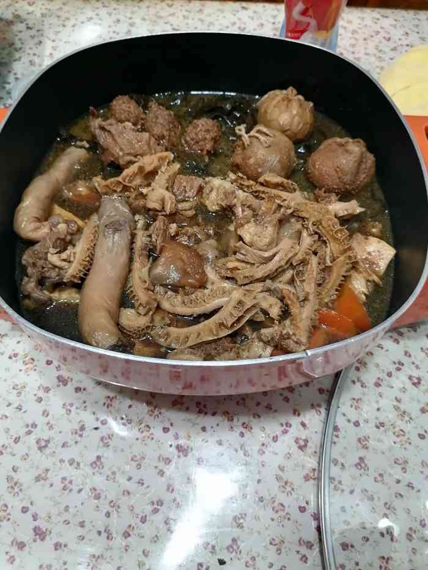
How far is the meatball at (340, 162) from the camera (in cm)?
35.9
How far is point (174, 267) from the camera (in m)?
0.29
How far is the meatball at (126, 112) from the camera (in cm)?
39.3
